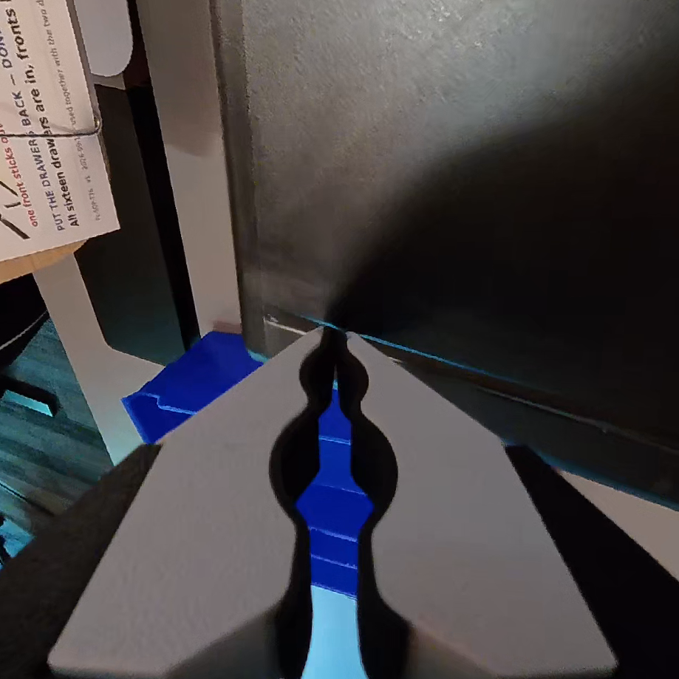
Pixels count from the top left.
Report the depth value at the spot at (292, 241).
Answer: 0.141m
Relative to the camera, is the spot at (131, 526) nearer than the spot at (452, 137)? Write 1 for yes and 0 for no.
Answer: 1
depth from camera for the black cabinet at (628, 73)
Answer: 0.095m
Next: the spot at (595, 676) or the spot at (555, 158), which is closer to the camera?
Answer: The spot at (595, 676)
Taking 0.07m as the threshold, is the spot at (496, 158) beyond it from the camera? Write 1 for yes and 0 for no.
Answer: 1
